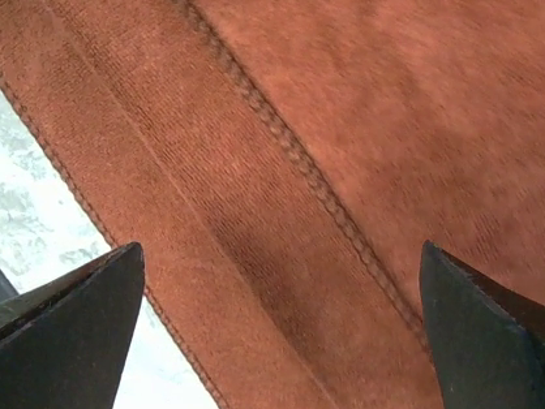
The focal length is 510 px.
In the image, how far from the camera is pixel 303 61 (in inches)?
5.70

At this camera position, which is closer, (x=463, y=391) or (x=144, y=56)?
(x=463, y=391)

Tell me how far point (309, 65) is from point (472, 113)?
4.7cm

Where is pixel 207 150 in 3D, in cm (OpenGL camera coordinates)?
(-2.1, 1.7, -16.6)

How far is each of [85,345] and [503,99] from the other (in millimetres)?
118

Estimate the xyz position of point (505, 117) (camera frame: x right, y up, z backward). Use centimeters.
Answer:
(6.3, 2.3, -13.4)

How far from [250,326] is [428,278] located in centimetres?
8.2

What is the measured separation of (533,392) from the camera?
7.5 centimetres

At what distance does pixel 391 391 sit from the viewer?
0.601 feet

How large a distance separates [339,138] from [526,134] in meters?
0.05

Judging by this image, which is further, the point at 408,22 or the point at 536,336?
the point at 408,22

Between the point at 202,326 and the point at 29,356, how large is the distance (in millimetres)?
119

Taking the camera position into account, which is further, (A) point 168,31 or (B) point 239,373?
(B) point 239,373

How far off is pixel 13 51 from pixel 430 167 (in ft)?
0.48

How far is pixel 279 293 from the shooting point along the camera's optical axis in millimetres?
180

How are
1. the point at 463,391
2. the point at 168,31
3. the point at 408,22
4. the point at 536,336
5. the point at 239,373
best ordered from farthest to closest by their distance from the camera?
the point at 239,373 → the point at 168,31 → the point at 408,22 → the point at 463,391 → the point at 536,336

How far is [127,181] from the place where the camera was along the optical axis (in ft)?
0.61

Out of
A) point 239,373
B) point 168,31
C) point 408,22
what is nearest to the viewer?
point 408,22

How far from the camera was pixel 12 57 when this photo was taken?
7.17 inches

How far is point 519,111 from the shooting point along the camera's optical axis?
5.20 inches

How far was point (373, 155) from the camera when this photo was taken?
149mm

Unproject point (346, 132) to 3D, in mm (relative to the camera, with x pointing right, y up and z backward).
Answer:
(22, 21, -149)

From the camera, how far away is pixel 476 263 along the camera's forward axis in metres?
0.15
